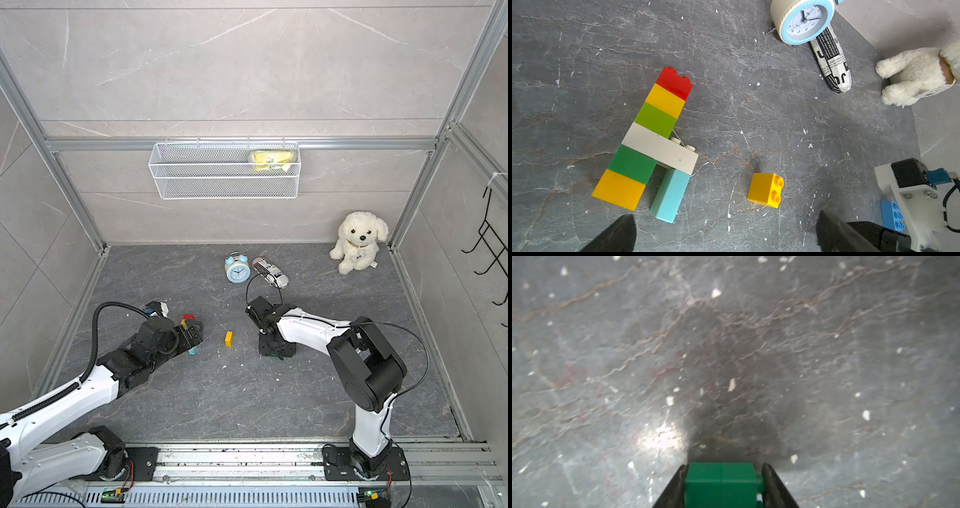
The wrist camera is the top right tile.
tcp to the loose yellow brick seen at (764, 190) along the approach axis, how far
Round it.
Approximately 0.09 meters.
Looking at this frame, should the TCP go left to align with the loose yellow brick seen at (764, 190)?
No.
